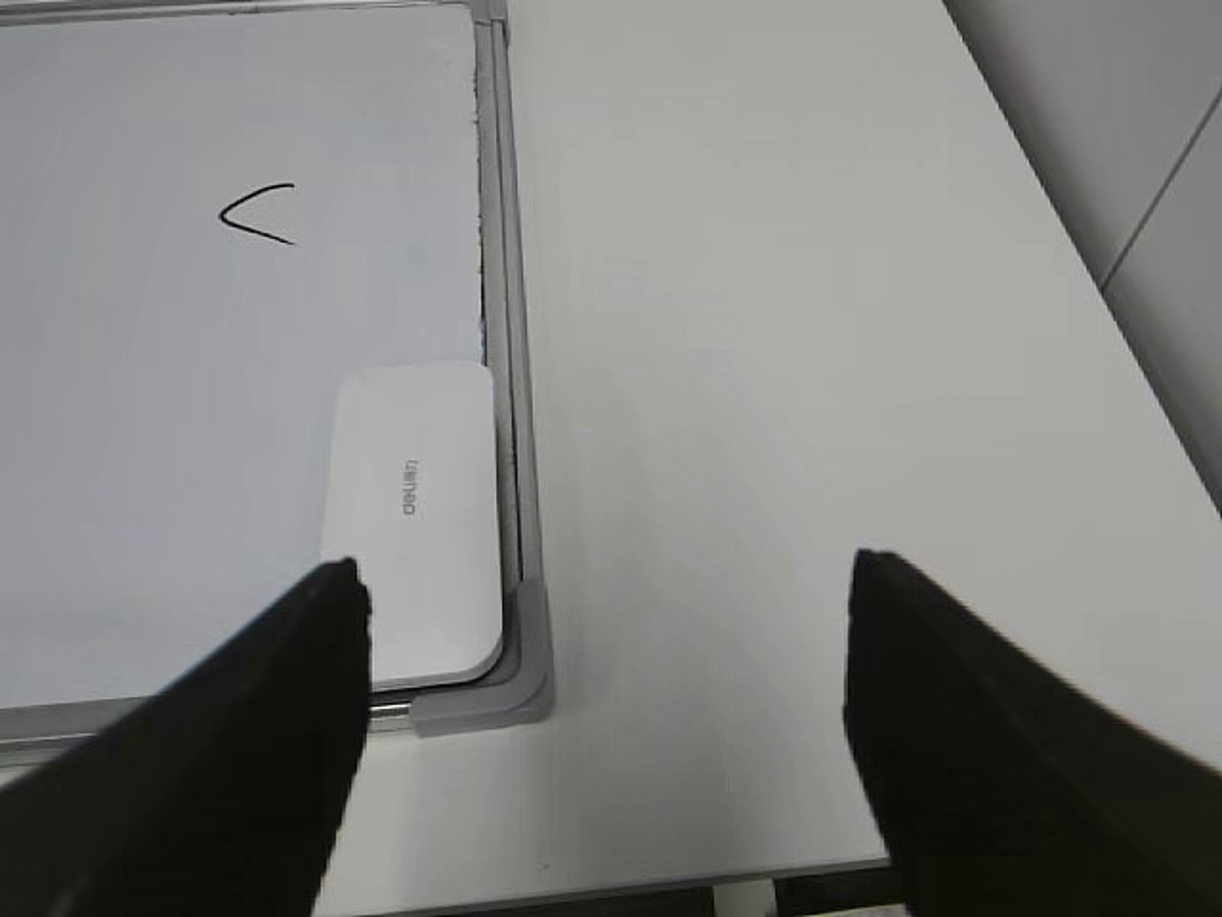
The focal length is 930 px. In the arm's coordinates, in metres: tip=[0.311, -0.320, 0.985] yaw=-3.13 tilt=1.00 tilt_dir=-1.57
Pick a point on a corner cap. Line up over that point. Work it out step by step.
Corner cap: pixel (526, 669)
Spot straight below the gripper: (584, 864)
Error right in the picture ≈ -0.020 m
Error up in the picture ≈ 0.057 m
Picture right, in the arm's axes = (cos(yaw), sin(yaw)) = (cos(-3.13), sin(-3.13)) = (-1.000, -0.012)
Picture up, in the arm's axes = (-sin(yaw), cos(yaw)) = (0.012, -1.000)
Move = error right · picture right + error up · picture up = -0.020 · (-1.000, -0.012) + 0.057 · (0.012, -1.000) = (0.021, -0.057) m
Goal = tip + move = (0.311, -0.320) + (0.021, -0.057) = (0.332, -0.377) m
Length of the move = √(0.021² + (-0.057)²) = 0.061 m
Already lined up (within 0.02 m)? 0.061 ≥ 0.02, so no
